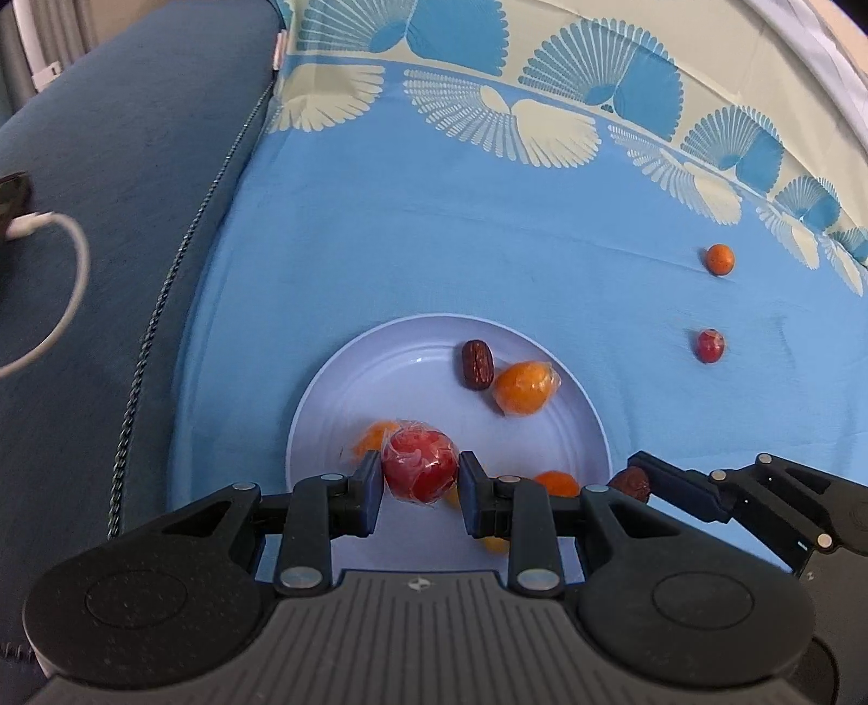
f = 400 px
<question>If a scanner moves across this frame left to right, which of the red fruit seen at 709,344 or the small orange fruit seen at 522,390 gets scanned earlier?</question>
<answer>the small orange fruit</answer>
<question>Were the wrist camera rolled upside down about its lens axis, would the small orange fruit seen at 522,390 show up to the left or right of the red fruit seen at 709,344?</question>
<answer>right</answer>
